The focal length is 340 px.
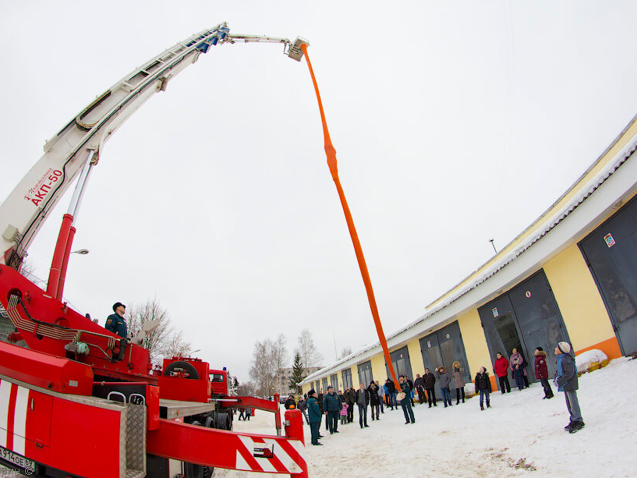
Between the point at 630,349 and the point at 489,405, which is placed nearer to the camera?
the point at 630,349

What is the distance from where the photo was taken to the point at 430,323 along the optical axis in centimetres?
1709

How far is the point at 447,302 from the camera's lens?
15.3 metres

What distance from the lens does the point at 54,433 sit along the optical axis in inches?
112

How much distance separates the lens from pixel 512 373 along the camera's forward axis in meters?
12.1

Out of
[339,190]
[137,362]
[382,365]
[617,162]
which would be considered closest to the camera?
[339,190]

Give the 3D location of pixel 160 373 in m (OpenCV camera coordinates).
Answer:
(-3.86, 3.29, 8.20)

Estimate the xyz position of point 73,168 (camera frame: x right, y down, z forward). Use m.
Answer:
(-4.49, -1.30, 6.14)

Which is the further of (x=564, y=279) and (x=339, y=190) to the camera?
(x=564, y=279)

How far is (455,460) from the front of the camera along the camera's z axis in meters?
6.08

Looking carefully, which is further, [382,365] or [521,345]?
[382,365]

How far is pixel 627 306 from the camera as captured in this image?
8.89 meters

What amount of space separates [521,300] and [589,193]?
15.3 ft

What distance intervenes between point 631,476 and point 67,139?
960 centimetres

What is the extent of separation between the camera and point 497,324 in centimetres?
1354

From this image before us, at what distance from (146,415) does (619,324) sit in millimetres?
11303

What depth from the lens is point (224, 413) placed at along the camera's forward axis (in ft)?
28.6

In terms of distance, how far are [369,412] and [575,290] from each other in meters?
15.0

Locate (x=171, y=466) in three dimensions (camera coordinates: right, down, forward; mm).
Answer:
(-1608, 2480, 3671)

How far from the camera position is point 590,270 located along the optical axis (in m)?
9.81

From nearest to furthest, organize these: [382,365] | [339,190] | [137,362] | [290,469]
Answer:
1. [290,469]
2. [339,190]
3. [137,362]
4. [382,365]

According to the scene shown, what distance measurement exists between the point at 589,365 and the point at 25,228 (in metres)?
13.3

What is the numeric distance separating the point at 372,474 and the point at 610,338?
25.7 ft
